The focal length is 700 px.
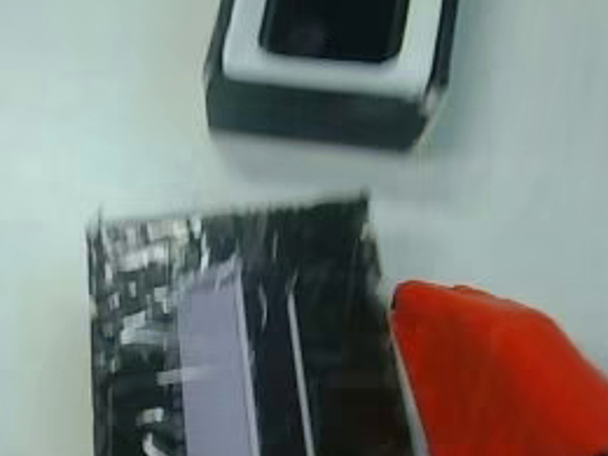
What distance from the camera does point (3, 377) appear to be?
0.576 ft

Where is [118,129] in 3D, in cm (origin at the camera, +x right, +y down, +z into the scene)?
(-5.4, -2.9, 20.8)

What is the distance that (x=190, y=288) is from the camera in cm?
14.1

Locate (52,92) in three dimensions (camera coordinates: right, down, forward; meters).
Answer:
(-0.076, -0.042, 0.215)

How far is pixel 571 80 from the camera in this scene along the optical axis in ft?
0.682

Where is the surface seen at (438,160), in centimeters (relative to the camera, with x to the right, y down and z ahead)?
(3.3, -1.6, 19.9)

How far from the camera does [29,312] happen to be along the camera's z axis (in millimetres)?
184

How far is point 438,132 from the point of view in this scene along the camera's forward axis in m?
0.203

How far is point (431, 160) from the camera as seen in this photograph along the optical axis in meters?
0.199

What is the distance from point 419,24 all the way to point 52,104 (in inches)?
4.13

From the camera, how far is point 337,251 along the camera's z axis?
5.80 inches

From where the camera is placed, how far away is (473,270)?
18.5 centimetres

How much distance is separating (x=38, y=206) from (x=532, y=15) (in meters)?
0.143

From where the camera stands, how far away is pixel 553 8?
0.716 feet
